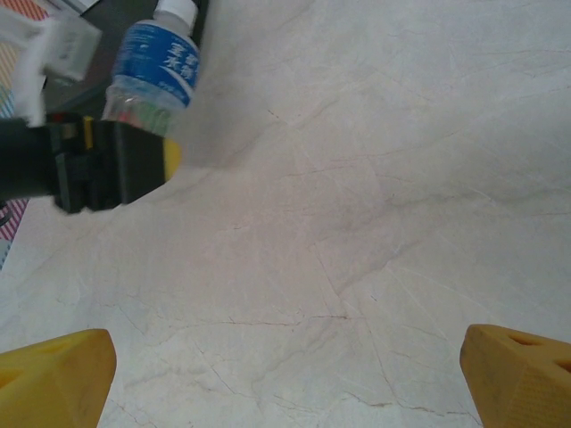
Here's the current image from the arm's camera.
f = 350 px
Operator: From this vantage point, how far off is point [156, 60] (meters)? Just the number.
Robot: 0.278
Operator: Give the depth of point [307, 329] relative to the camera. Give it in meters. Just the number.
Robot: 0.243
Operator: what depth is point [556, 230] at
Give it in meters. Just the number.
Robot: 0.182
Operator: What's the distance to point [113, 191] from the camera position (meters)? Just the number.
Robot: 0.247
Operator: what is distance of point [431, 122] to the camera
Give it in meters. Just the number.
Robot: 0.239
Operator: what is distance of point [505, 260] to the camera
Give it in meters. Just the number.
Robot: 0.190
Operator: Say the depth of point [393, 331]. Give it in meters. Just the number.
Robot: 0.211
